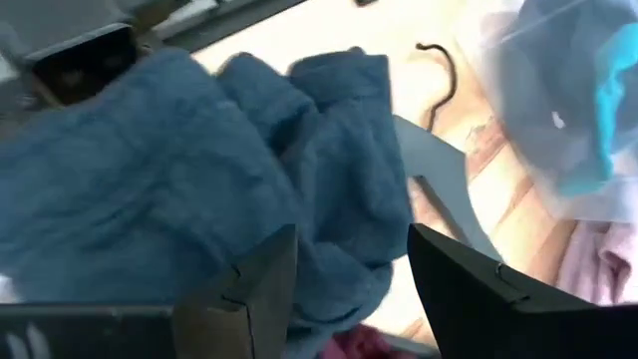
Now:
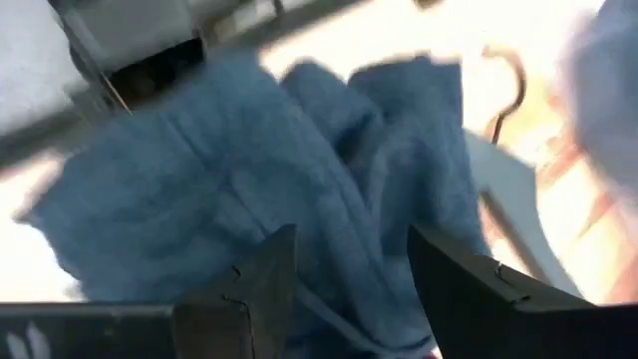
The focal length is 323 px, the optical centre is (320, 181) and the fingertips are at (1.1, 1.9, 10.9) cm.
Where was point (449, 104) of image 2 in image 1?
[378, 94]
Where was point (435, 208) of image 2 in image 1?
[365, 195]
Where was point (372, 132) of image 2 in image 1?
[306, 123]
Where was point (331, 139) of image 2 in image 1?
[263, 131]
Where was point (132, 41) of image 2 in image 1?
[57, 35]
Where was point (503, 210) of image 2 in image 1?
[436, 194]
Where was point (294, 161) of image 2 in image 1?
[229, 153]
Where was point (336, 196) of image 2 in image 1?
[271, 187]
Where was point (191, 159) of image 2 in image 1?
[125, 153]
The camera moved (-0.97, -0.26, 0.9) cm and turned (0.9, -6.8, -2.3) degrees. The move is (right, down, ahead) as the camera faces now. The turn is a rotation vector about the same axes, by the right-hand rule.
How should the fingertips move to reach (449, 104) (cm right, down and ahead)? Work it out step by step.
Same point in image 1: (378, 94)
Lens distortion: small
Corrected for the turn = (378, 94) rotated by (-0.9, 6.8, 2.3) degrees = (422, 100)
Parallax in x = 422 - 449 = -27 px
Pixels from centre = 422 - 320 = 102 px
Depth = (focal length * move right - pixels from centre * move ahead) / parallax = (323 * (-0.97) - 102 * 0.9) / (-27) = (-313.31 - 91.8) / (-27) = -405.11 / (-27) = 15.0 cm
Right of the camera = (x - centre x) * depth / focal length = (449 - 320) * 15.0 / 323 = 6.0 cm
Down from the camera = (y - centre y) * depth / focal length = (104 - 181) * 15.0 / 323 = -3.6 cm
Offset = (right, down, depth) - fingertips = (6.0, -3.6, 15.0) - (1.1, 1.9, 10.9) = (4.9, -5.5, 4.1) cm
Between the fingers? no
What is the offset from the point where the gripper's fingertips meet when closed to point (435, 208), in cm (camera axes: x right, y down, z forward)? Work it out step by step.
Same point in image 1: (365, 195)
Lens distortion: small
Corrected for the turn = (365, 195) rotated by (-0.9, 6.8, 2.3) degrees = (404, 203)
Parallax in x = 404 - 435 = -31 px
Pixels from centre = 404 - 320 = 84 px
Depth = (focal length * move right - pixels from centre * move ahead) / parallax = (323 * (-0.97) - 84 * 0.9) / (-31) = (-313.31 - 75.6) / (-31) = -388.91 / (-31) = 12.5 cm
Right of the camera = (x - centre x) * depth / focal length = (435 - 320) * 12.5 / 323 = 4.5 cm
Down from the camera = (y - centre y) * depth / focal length = (208 - 181) * 12.5 / 323 = 1.0 cm
Offset = (right, down, depth) - fingertips = (4.5, 1.0, 12.5) - (1.1, 1.9, 10.9) = (3.4, -0.9, 1.6) cm
Between the fingers? no
